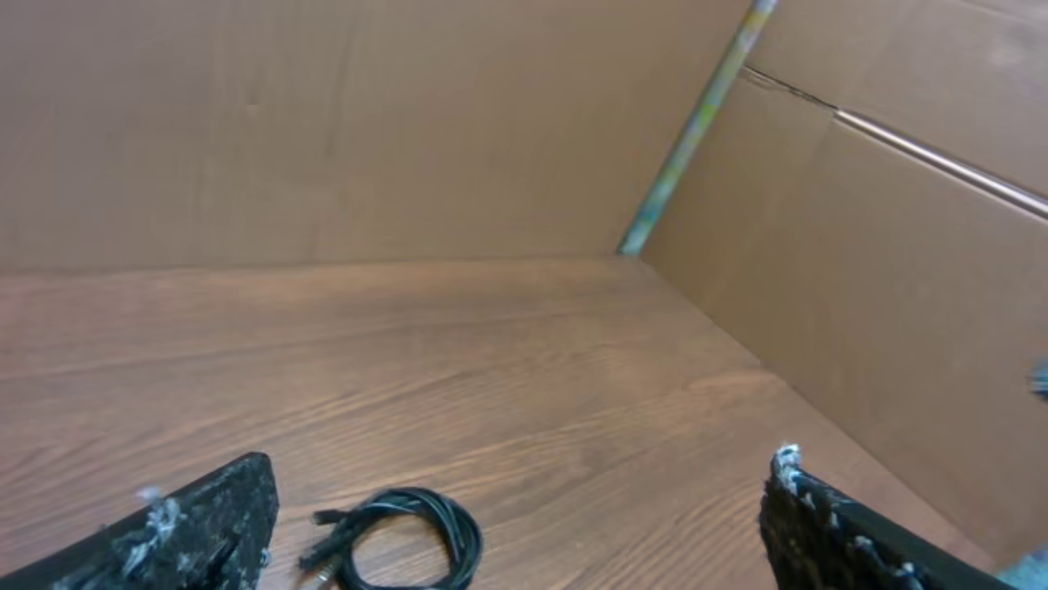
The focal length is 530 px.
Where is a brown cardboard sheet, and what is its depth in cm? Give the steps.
Location: (868, 269)
Endpoints: (812, 404), (989, 195)
Span in the image = √((989 - 812)² + (404 - 195)²) = 274 px
Actual span ≈ 42.4 cm
Distance from the camera = focal length · actual span / span in the image = 530 · 42.4 / 274 = 82.0 cm
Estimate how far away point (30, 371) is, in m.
0.491
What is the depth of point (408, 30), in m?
0.655
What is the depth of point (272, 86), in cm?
61.0
